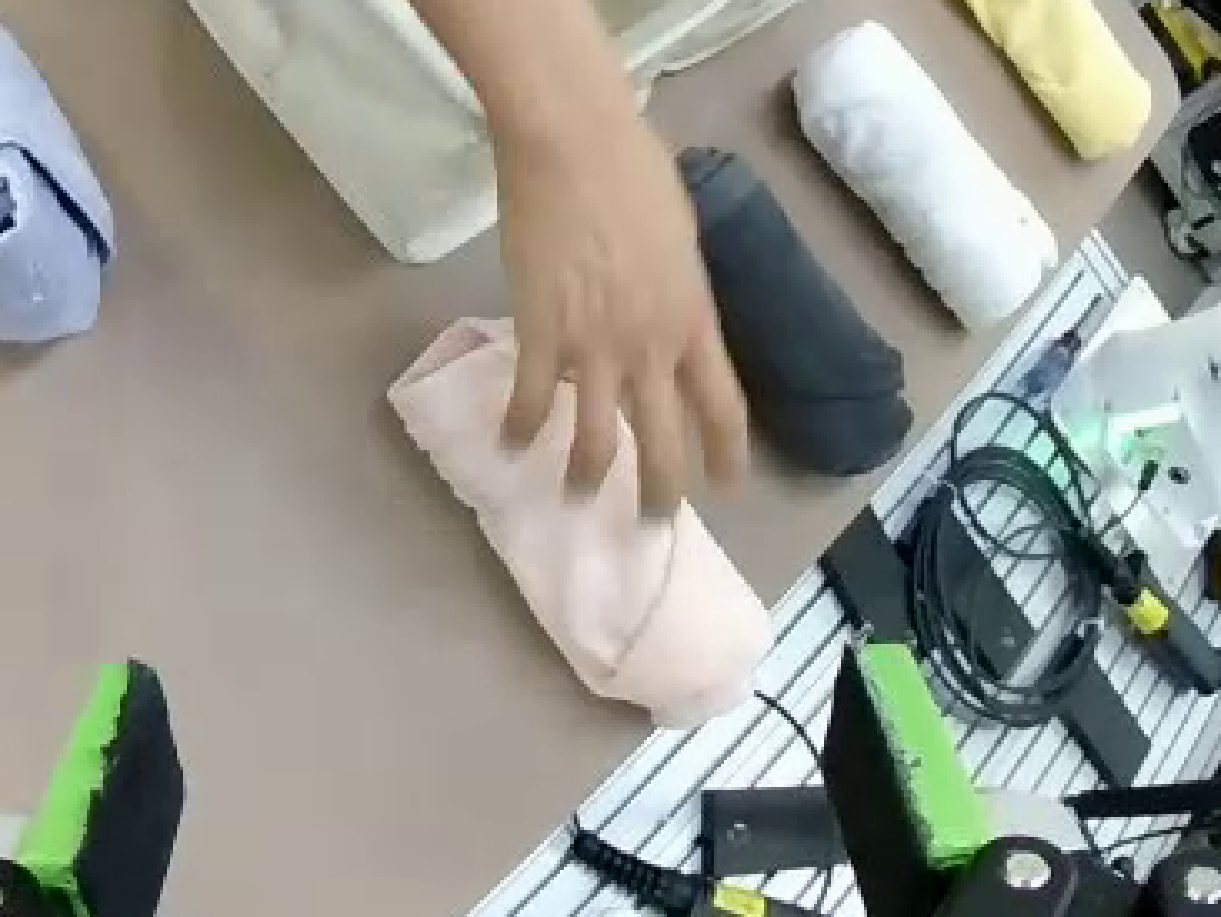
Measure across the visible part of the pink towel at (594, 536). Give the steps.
True size ≈ 23.8 cm
Edges: (445, 334), (722, 710)
Size in pixels = √((722 − 445)² + (710 − 334)²) = 467 px
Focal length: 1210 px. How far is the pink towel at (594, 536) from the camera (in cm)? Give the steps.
Distance = focal length × true size / size in pixels = 1210 × 23.8 / 467 = 61.7 cm
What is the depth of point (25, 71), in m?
0.53
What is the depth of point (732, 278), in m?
0.64
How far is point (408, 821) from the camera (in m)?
0.55
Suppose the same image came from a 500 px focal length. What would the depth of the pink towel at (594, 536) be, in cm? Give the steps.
Distance = focal length × true size / size in pixels = 500 × 23.8 / 467 = 25.5 cm
